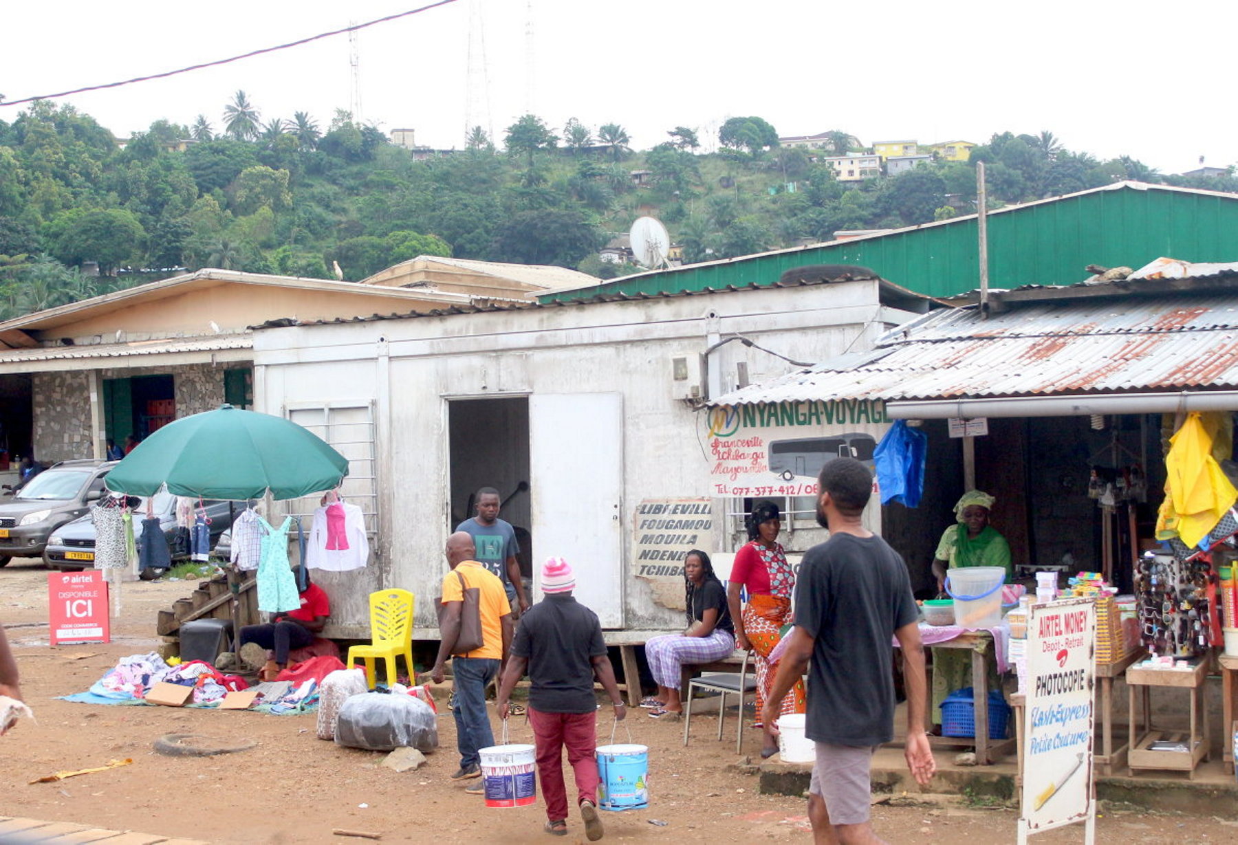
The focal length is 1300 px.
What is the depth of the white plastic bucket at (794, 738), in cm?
736.3
